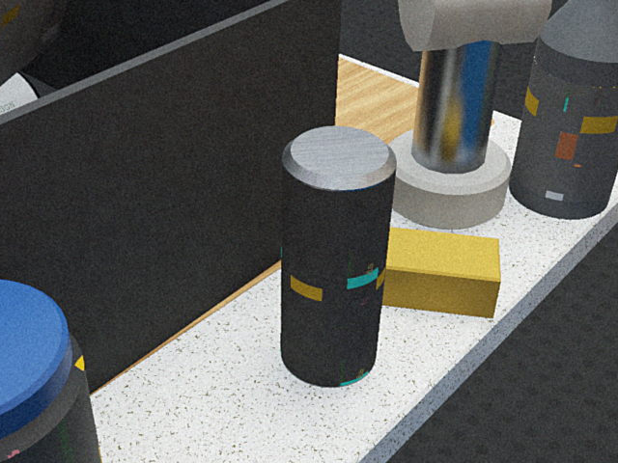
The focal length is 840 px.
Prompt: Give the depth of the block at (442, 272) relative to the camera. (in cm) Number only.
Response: 48.2

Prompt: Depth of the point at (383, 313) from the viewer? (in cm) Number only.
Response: 49.8

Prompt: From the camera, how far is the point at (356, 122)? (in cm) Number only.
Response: 67.8

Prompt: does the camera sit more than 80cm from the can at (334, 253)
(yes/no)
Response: No

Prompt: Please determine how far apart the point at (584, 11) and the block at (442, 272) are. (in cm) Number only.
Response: 18.3

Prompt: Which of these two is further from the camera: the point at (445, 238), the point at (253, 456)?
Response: point at (445, 238)

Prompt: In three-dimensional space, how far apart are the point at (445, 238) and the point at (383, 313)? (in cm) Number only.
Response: 5.9

